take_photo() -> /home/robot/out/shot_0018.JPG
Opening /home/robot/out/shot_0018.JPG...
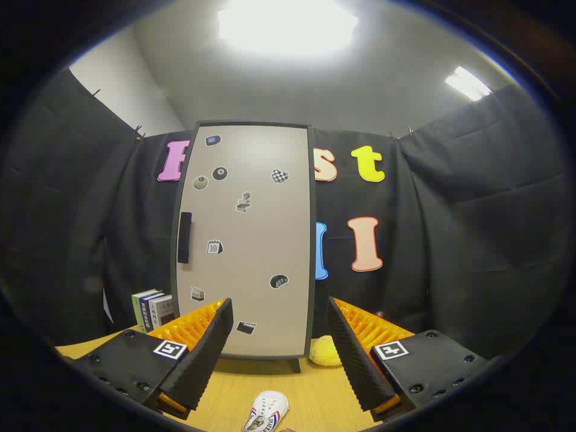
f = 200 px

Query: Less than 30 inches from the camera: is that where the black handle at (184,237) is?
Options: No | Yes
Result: Yes
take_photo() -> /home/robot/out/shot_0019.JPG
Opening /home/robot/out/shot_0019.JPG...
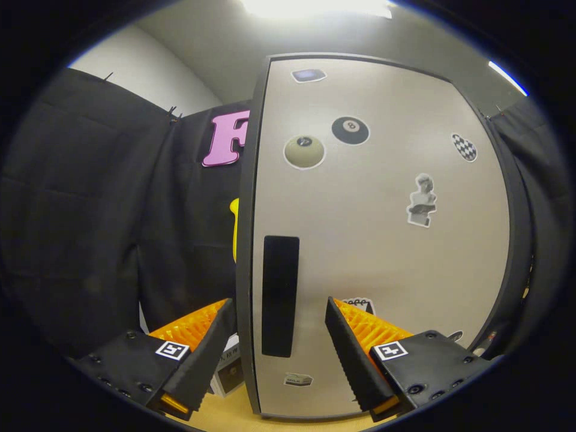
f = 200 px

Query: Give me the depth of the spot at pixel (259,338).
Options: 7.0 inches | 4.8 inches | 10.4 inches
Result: 7.0 inches
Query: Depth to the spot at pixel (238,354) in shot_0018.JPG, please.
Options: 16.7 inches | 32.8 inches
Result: 16.7 inches
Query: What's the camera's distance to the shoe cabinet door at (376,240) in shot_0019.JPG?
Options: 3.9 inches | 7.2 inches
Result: 7.2 inches
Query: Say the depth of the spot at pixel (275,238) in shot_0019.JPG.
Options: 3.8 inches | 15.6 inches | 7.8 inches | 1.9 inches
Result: 7.8 inches
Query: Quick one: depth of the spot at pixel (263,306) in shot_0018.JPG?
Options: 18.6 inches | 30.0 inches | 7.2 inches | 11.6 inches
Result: 18.6 inches
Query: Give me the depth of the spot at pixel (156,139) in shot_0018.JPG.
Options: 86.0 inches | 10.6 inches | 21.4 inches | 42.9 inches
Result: 42.9 inches
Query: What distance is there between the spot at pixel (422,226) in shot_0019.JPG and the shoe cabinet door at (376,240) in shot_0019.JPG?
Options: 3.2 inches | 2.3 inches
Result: 2.3 inches
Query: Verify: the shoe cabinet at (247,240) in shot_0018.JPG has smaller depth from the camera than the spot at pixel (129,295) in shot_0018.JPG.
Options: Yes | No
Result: Yes
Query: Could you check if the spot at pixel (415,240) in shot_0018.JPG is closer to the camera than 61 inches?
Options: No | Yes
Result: Yes
